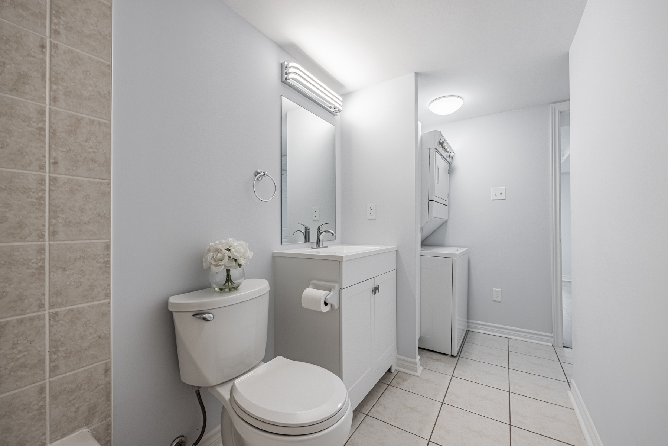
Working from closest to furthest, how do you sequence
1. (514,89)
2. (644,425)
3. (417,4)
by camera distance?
(644,425)
(417,4)
(514,89)

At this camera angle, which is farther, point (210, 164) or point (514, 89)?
point (514, 89)

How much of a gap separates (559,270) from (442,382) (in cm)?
147

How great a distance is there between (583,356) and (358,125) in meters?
2.02

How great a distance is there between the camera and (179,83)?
1227mm

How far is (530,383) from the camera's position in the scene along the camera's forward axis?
1.86 meters

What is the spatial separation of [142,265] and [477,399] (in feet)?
6.32

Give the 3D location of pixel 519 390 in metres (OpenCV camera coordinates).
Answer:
(1.17, 1.06, 1.78)

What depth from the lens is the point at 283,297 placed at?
1633mm

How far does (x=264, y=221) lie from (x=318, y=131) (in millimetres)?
843

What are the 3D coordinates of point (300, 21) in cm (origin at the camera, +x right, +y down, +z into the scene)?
(-18, -109, 153)

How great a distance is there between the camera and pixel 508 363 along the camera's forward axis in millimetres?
2129

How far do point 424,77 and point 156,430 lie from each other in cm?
256

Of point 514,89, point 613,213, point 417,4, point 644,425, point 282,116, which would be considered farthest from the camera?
point 514,89

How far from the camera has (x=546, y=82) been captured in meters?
2.14

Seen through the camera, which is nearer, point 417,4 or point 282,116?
point 417,4

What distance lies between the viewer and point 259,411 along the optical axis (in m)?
0.90

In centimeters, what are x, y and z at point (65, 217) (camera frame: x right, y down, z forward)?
(-82, -2, 87)

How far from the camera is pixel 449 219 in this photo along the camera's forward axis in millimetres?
2949

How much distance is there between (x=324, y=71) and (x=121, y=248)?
1700 millimetres

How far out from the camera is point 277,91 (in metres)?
1.73

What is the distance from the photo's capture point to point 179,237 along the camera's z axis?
3.98 feet

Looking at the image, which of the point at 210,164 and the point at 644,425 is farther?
the point at 210,164
